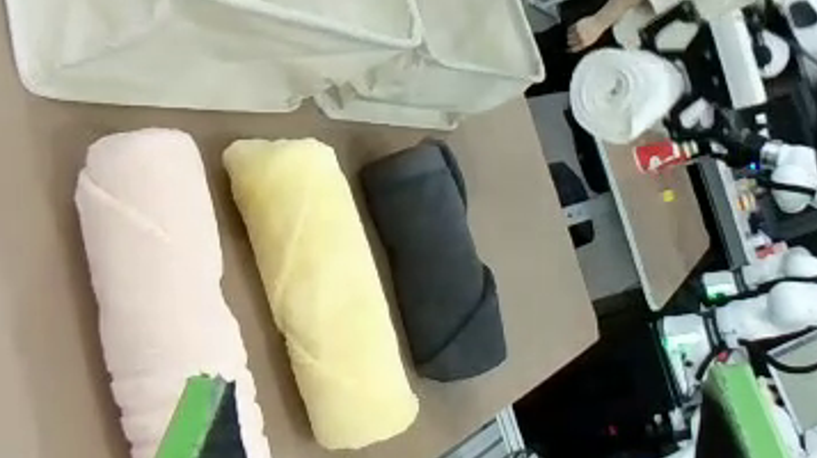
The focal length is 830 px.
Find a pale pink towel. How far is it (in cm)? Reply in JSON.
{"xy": [149, 227], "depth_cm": 41.6}
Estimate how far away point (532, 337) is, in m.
0.972
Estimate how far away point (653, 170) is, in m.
2.328
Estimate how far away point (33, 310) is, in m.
0.396
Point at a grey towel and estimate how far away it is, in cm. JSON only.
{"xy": [413, 186], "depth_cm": 70.8}
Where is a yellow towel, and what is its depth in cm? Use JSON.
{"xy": [291, 191], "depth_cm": 54.9}
